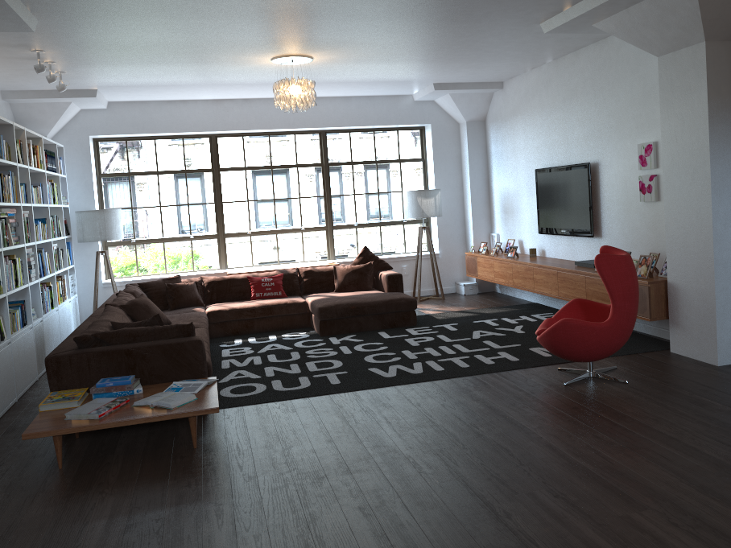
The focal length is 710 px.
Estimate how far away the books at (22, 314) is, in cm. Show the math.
Opposite edges: (17, 300), (20, 327)
True size ≈ 25.4 cm
Size in pixels = √((20 − 17)² + (327 − 300)²) = 27 px
Distance = focal length × true size ÷ size in pixels = 710 × 25.4 ÷ 27 = 667.9 cm
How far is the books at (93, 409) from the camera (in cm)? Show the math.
Opposite edges: (65, 418), (129, 399)
True size ≈ 42.2 cm
Size in pixels = √((129 − 65)² + (418 − 399)²) = 67 px
Distance = focal length × true size ÷ size in pixels = 710 × 42.2 ÷ 67 = 447.2 cm
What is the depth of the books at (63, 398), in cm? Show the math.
Opposite edges: (41, 401), (86, 396)
True size ≈ 30.0 cm
Size in pixels = √((86 − 41)² + (401 − 396)²) = 45 px
Distance = focal length × true size ÷ size in pixels = 710 × 30.0 ÷ 45 = 473.3 cm
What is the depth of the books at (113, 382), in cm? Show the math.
Opposite edges: (96, 383), (135, 380)
True size ≈ 26.8 cm
Size in pixels = √((135 − 96)² + (383 − 380)²) = 39 px
Distance = focal length × true size ÷ size in pixels = 710 × 26.8 ÷ 39 = 487.9 cm
